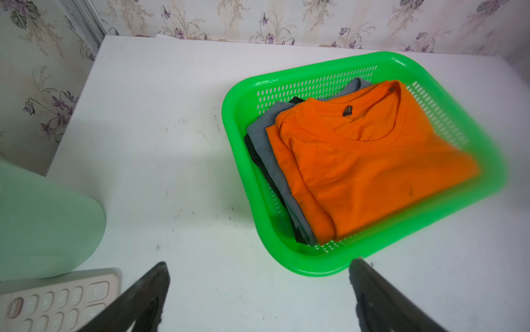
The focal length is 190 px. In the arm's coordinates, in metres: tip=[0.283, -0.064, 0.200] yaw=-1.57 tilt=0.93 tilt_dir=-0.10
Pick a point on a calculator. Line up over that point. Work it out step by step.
Calculator: pixel (57, 298)
Going straight down, the gripper lands at: (244, 264)
Error right in the picture ≈ -0.221 m
Error up in the picture ≈ -0.033 m
Picture right, in the arm's axes = (cos(yaw), sin(yaw)) = (cos(-1.57), sin(-1.57)) = (0.001, -1.000)
Picture up, in the arm's axes = (-sin(yaw), cos(yaw)) = (1.000, 0.001)
Move = error right * picture right + error up * picture up = -0.221 * (0.001, -1.000) + (-0.033) * (1.000, 0.001) = (-0.033, 0.221) m
New position = tip + move = (0.283, -0.064) + (-0.033, 0.221) = (0.250, 0.157) m
Length of the move = sqrt((-0.033)^2 + 0.221^2) = 0.223 m
Lined up before moving (within 0.02 m)? 0.223 >= 0.02, so no
